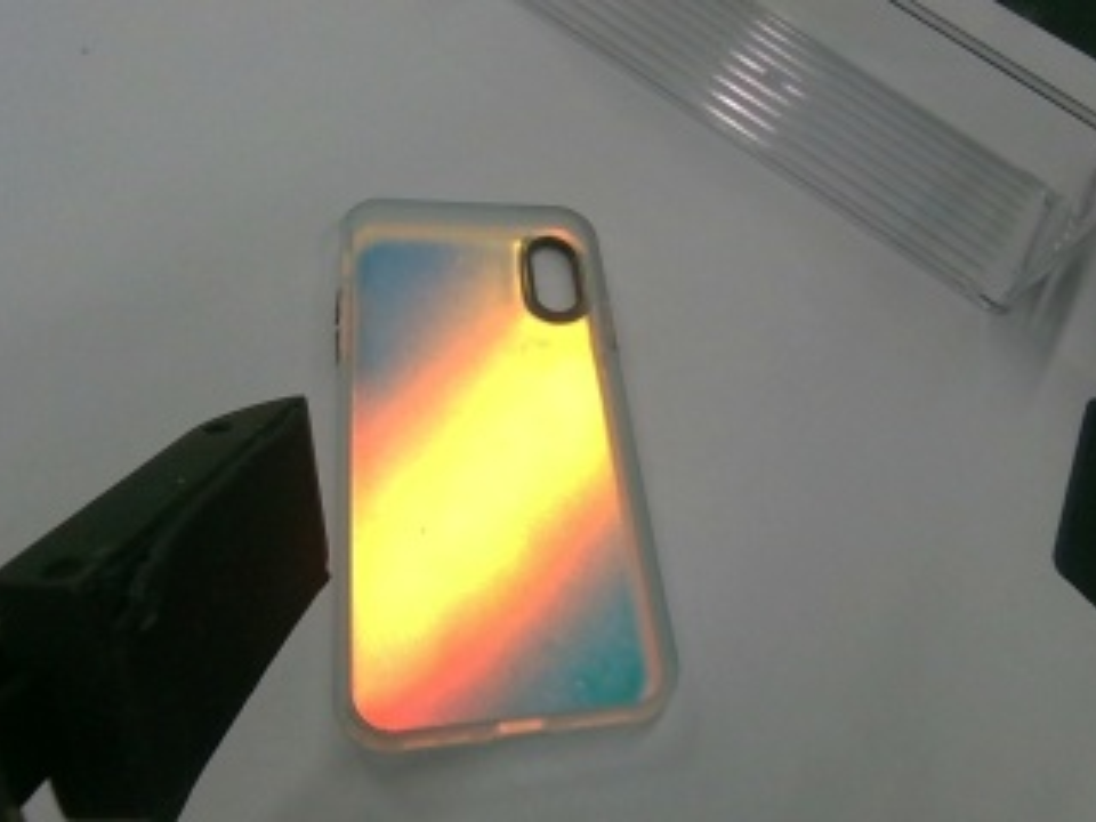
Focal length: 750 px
Input: Before the grasp: does the phone case at x=505, y=607 fit within a 16cm grip aperture?
Output: Yes.
